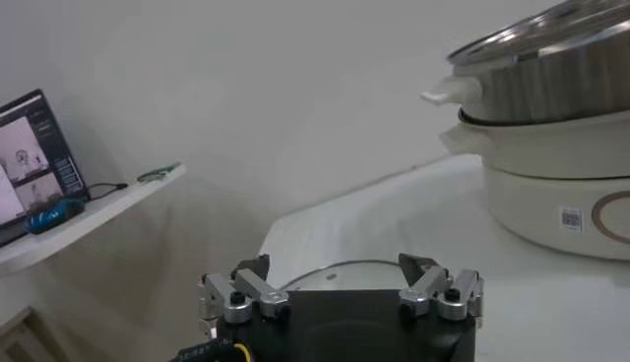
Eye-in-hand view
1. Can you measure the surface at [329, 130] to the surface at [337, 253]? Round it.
30 cm
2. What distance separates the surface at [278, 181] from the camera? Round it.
75 cm
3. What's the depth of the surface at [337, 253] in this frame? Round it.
51 cm
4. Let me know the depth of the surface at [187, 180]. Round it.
77 cm
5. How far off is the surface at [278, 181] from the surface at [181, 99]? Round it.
28 cm
